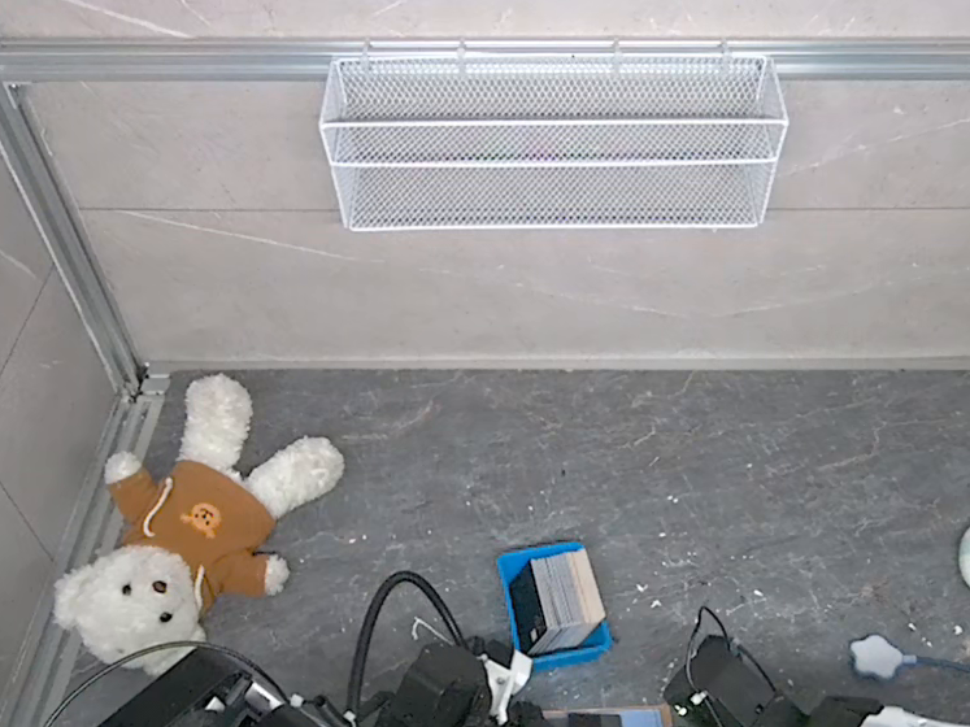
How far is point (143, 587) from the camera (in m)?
0.917
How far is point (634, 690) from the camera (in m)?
0.953
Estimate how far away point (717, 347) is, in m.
1.254
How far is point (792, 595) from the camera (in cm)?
102.1
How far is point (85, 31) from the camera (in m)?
0.925
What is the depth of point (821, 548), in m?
1.061
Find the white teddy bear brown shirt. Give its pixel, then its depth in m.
(195, 527), 0.974 m
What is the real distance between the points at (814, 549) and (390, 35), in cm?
70.2
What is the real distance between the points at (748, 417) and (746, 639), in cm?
31.1
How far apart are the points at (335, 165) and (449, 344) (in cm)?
37.6
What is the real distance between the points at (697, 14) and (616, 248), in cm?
28.5
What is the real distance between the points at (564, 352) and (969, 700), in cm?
63.0
